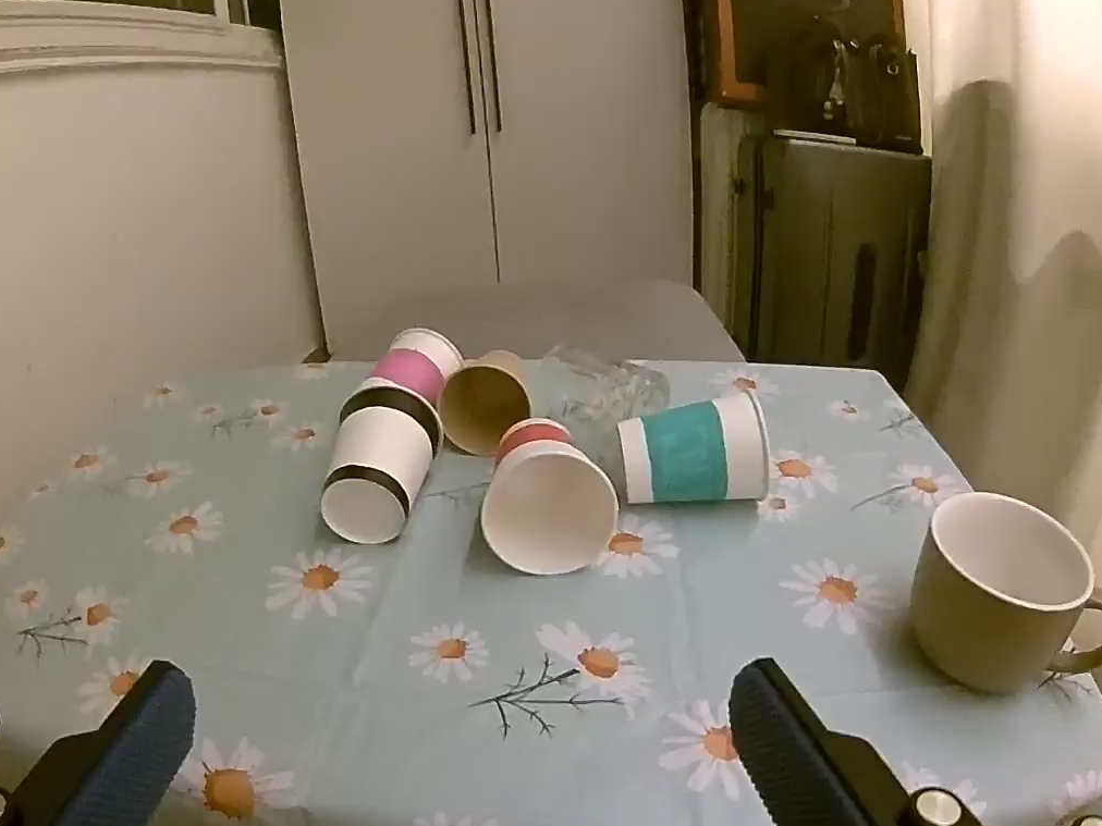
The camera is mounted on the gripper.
- The beige mug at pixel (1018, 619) stays where it is. Does the teal-banded cup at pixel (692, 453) need to be moved left or right to reach it? Format: JSON
- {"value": "right"}
- in this photo, which way does the teal-banded cup have to slide to end up at the daisy-print cloth at pixel (462, 762): right or left? Format: JSON
- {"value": "left"}
- Thinking about the teal-banded cup, would the beige mug need to go farther away from the camera or closer to the camera to end up in the same spot? Format: JSON
- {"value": "farther"}
- Fingers open to 10 cm. Is the teal-banded cup too wide for them? Format: JSON
- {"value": false}
- If the robot picked up the teal-banded cup, which way would it have to carry it in the image to reach the beige mug, down or up? Format: JSON
- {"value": "down"}
- Measured from the daisy-print cloth at pixel (462, 762), is the beige mug up or down in the camera frame? Format: JSON
- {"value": "up"}
